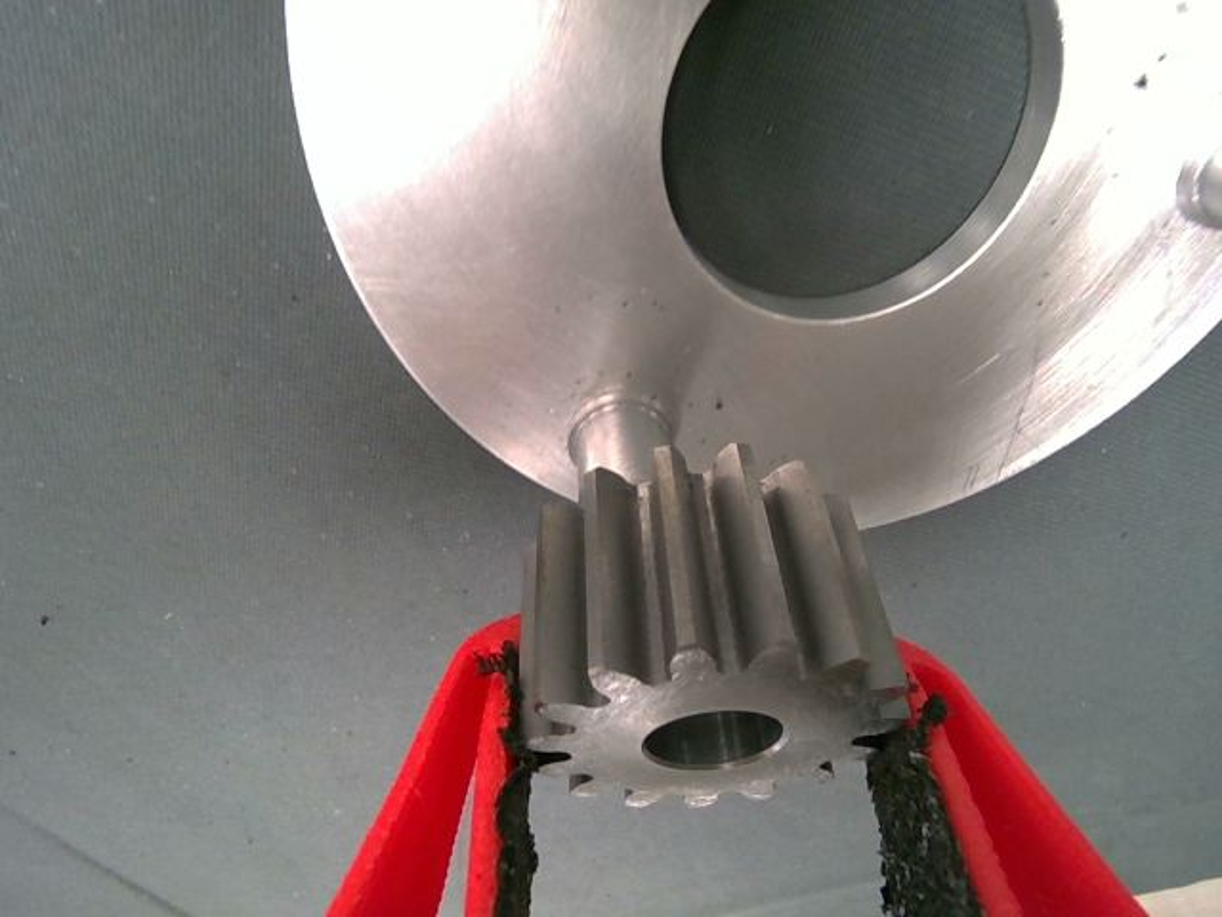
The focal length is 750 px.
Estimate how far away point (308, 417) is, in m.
0.116
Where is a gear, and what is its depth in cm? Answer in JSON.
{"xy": [711, 654], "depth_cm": 6.7}
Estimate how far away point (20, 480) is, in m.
0.118
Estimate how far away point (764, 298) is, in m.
0.108
